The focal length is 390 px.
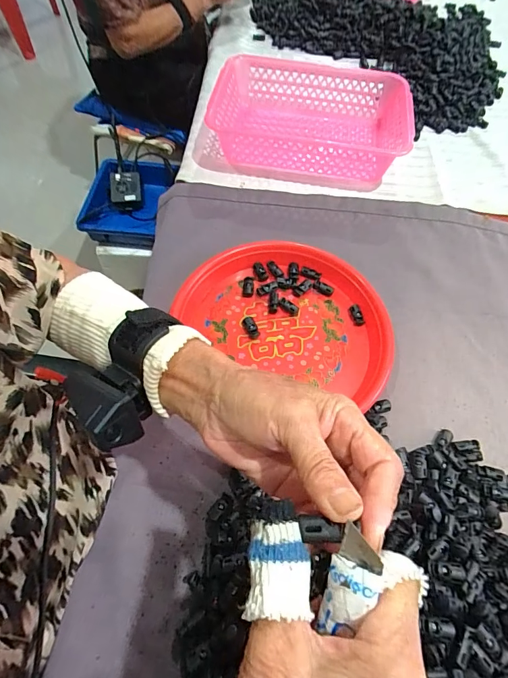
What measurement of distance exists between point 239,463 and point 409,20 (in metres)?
0.975

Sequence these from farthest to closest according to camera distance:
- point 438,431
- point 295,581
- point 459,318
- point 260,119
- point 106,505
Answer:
point 260,119 → point 459,318 → point 438,431 → point 106,505 → point 295,581

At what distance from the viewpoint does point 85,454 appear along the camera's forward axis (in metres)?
0.379

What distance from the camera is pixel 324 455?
0.187 meters

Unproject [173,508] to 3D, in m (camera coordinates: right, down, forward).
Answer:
(-0.079, 0.164, 0.386)

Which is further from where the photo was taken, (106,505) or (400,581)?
(106,505)

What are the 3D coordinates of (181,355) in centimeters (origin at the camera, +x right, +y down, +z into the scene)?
(-4.8, 1.0, 25.7)

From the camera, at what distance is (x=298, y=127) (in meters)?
0.687

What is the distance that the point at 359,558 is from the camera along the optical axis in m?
0.164

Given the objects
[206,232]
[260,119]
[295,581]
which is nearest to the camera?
[295,581]

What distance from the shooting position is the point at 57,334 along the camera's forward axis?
0.316m

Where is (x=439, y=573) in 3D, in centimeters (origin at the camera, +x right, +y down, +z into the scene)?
(14.8, 18.5, 31.5)

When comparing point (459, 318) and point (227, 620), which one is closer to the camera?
point (227, 620)

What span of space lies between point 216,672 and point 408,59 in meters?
1.005

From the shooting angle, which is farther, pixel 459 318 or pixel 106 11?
pixel 106 11

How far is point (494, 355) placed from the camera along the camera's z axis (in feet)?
1.559

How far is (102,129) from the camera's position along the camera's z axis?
101.3 centimetres

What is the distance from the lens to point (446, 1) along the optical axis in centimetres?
97.5

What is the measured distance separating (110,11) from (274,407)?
937mm

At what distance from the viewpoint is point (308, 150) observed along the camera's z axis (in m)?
0.570

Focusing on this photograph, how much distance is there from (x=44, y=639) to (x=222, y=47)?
3.182 feet

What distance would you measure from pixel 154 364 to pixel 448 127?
0.739 meters

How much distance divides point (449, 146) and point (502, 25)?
0.517 meters
